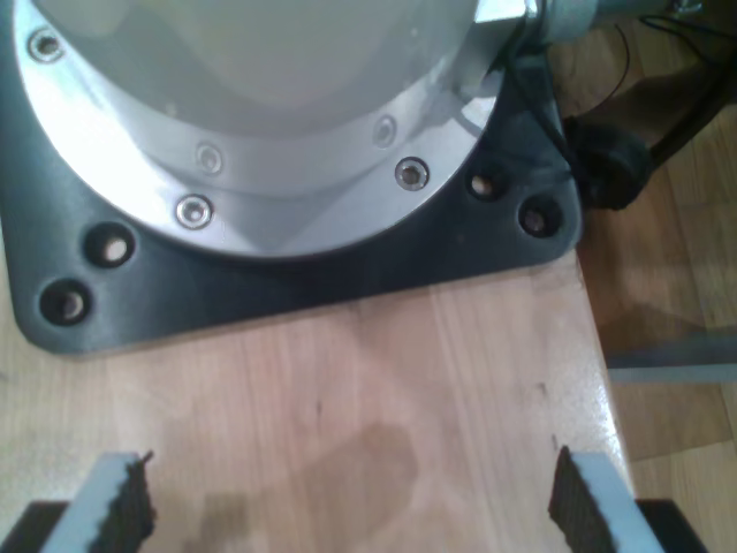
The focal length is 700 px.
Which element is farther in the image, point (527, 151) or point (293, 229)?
point (527, 151)

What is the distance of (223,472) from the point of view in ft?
0.571

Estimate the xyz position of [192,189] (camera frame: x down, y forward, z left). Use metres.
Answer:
(-0.022, 0.167, 0.042)

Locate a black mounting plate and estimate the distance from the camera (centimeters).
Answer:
[288, 277], 17.9 centimeters

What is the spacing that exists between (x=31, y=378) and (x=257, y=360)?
0.054 m

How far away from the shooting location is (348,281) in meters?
0.180

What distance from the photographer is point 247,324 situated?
18.0cm

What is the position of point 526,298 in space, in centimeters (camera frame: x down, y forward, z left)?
(0.5, 18.9, -4.2)

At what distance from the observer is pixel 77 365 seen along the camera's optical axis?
174mm

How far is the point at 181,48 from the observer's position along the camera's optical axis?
0.358 ft

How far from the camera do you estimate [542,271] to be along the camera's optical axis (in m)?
0.190

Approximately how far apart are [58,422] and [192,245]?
0.054 meters

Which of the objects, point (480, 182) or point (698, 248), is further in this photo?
point (698, 248)

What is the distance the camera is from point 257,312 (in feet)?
0.580

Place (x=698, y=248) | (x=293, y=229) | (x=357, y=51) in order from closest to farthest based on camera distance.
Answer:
1. (x=357, y=51)
2. (x=293, y=229)
3. (x=698, y=248)

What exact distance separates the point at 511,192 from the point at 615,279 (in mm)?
812

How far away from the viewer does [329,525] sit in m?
0.175

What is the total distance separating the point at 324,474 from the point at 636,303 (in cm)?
85.3
